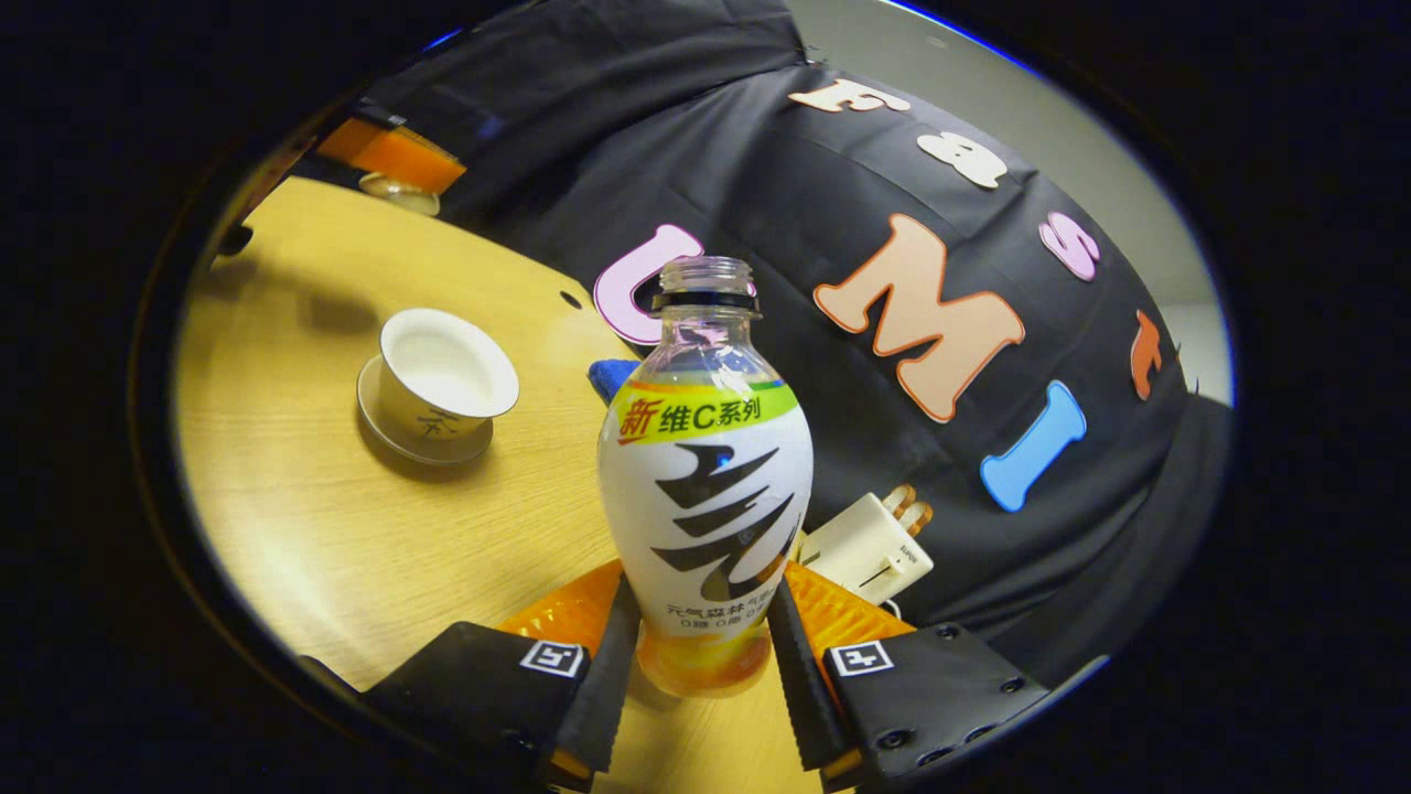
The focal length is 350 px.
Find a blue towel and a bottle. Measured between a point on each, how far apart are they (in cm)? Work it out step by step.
Blue towel: pixel (604, 378), depth: about 47.3 cm
Bottle: pixel (702, 442), depth: about 7.9 cm
Offset across the image: about 15.0 cm
Depth offset = 47.3 - 7.9 = 39.4 cm
Distance = sqrt(offset across the image^2 + depth offset^2) = sqrt(15.0^2 + 39.4^2) = 42.2 cm
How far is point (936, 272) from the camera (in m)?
0.554
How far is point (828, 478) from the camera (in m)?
0.692
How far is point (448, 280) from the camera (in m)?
0.375
